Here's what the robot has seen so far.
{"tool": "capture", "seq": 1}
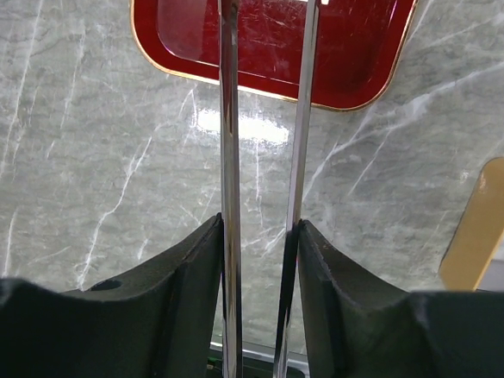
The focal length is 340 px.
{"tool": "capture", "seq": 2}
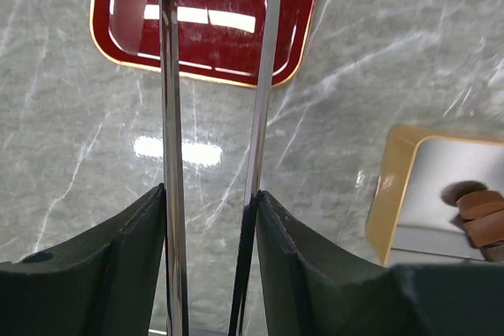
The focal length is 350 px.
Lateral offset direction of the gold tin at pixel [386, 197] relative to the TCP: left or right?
right
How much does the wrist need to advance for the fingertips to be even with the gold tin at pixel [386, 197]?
74 mm
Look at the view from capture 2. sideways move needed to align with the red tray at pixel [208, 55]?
10 mm left
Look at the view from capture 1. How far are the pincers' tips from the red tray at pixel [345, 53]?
136 mm
